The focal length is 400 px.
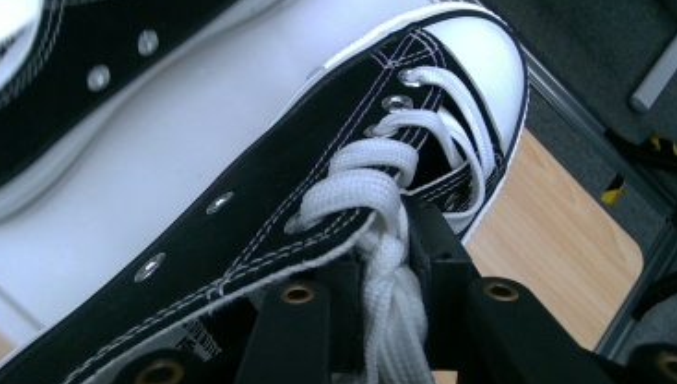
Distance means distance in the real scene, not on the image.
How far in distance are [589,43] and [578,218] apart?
1.122 meters

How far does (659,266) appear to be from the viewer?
1132 millimetres

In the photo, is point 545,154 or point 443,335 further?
point 545,154

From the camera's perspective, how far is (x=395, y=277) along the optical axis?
8.1cm

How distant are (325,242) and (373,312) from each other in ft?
0.055

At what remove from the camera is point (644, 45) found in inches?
51.61

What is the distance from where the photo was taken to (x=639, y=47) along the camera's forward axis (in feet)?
4.281

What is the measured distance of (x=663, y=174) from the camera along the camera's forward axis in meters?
1.146

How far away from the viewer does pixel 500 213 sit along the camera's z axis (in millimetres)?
394

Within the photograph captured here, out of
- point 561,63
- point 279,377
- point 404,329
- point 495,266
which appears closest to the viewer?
point 279,377

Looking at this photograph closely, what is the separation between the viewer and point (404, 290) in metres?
0.079

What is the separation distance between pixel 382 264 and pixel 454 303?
0.016 meters

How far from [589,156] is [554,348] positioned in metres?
1.263

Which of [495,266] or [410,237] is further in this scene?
[495,266]

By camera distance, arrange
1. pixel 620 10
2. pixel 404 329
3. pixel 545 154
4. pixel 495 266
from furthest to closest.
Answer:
pixel 620 10
pixel 545 154
pixel 495 266
pixel 404 329

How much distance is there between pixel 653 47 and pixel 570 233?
1.323m

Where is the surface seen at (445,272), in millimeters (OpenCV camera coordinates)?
(20, 15, 75)

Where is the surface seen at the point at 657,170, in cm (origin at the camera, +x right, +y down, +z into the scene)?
(91.7, -6.1, 113.9)

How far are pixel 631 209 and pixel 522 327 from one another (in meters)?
1.346

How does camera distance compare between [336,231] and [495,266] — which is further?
[495,266]

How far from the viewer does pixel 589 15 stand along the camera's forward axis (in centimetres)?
127.7

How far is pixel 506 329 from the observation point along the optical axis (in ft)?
0.198

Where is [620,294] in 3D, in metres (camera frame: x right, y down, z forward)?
(0.293, 0.106, 0.410)
